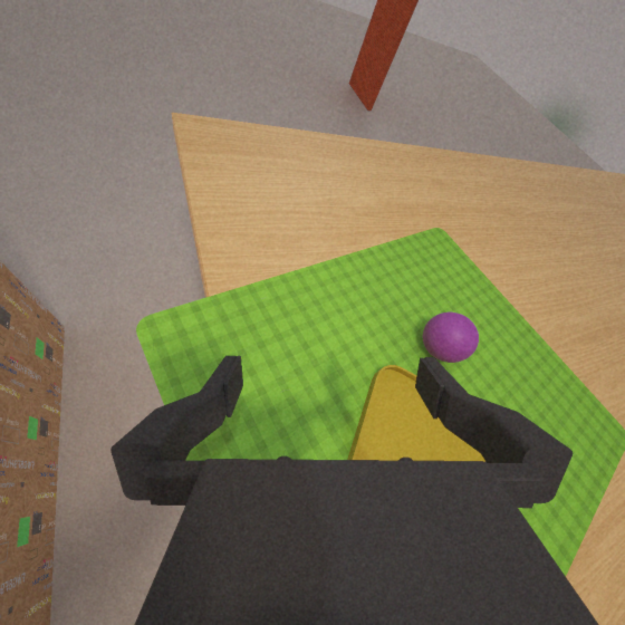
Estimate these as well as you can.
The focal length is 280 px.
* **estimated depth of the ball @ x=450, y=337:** 290 millimetres
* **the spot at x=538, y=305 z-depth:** 449 millimetres
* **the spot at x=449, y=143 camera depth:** 2298 millimetres
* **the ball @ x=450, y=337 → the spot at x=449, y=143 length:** 2646 millimetres
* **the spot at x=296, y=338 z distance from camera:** 289 millimetres
